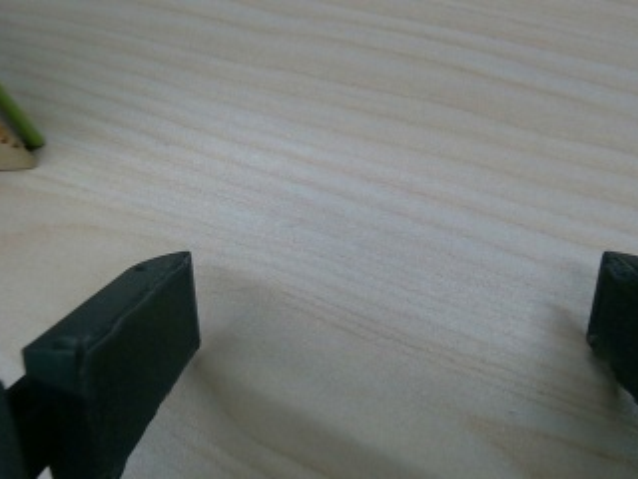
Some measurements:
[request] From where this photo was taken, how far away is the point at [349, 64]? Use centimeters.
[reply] About 14.5 cm from the camera.
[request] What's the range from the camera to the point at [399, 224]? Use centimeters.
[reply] 11.5 cm from the camera.
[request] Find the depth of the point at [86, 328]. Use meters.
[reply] Depth: 0.061 m.
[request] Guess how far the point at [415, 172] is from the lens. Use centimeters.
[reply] 12.2 cm, roughly.
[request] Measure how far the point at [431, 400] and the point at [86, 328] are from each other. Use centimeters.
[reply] Best guess: 6.9 cm.
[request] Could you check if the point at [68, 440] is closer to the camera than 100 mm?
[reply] Yes.
